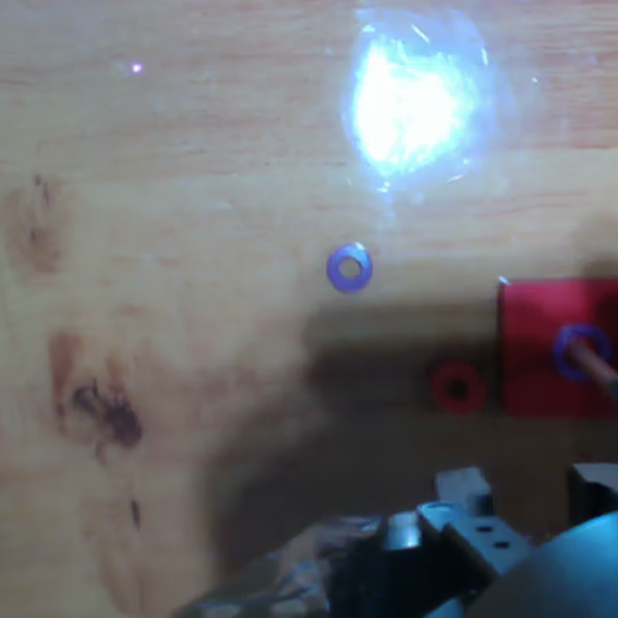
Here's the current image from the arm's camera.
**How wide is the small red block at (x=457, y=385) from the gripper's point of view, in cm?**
Just about 2.3 centimeters.

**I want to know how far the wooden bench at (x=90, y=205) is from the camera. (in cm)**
I'd estimate 32.4 centimeters.

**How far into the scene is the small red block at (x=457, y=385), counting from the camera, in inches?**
About 13.3 inches from the camera.

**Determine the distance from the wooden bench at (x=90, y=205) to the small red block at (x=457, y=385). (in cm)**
That's roughly 17.3 centimeters.

